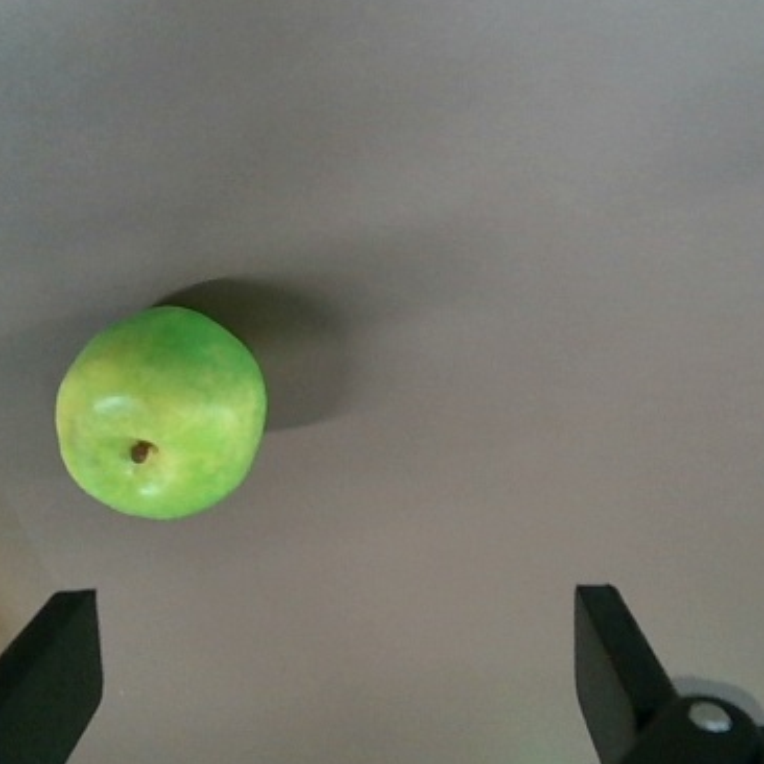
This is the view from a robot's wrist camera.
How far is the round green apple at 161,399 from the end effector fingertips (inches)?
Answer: 5.9
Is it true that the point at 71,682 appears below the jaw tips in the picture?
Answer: yes
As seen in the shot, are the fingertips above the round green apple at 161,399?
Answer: no
